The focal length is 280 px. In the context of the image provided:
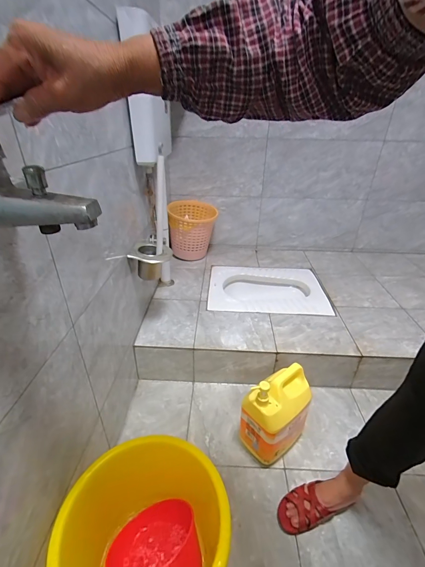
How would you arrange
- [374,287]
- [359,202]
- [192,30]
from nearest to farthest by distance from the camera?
[192,30]
[374,287]
[359,202]

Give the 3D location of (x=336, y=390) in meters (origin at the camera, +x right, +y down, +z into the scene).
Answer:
(0.481, 0.414, 1.086)

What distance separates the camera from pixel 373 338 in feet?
3.61

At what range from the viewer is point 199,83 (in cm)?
26.1

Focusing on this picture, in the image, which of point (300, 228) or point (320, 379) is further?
point (300, 228)

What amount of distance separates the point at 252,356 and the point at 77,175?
2.602ft

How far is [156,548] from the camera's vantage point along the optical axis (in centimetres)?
64.4

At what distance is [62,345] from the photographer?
0.57 m

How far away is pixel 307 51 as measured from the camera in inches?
10.23

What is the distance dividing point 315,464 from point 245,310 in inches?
23.79

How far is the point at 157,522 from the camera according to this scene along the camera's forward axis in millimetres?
677

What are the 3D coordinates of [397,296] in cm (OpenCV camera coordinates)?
(90.4, 6.5, 136.8)

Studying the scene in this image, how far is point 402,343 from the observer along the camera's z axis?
1070 mm

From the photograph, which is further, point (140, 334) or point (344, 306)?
point (344, 306)

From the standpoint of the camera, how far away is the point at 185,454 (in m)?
0.63

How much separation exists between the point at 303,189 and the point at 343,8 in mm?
1520

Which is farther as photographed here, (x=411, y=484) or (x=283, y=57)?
(x=411, y=484)

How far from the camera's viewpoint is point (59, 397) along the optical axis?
1.834 feet

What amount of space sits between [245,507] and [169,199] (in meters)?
1.50

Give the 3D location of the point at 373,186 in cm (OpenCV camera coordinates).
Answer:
(92.8, -55.9, 161.7)

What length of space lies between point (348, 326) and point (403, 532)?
2.104ft

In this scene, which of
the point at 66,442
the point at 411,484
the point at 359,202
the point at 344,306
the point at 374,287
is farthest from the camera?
the point at 359,202

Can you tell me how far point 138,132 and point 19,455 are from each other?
3.296ft
